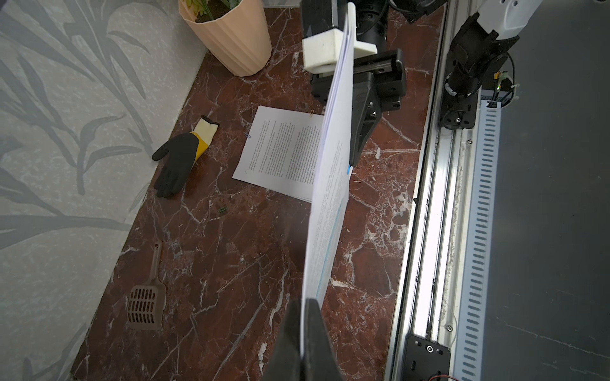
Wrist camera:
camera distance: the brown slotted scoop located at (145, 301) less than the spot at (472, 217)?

No.

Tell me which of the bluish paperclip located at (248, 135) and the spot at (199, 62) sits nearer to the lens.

The bluish paperclip located at (248, 135).

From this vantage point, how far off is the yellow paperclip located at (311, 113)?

57.2 centimetres.

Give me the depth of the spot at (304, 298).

8.3 centimetres.

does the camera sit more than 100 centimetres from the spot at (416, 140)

No.

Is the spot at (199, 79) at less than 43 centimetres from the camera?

No.

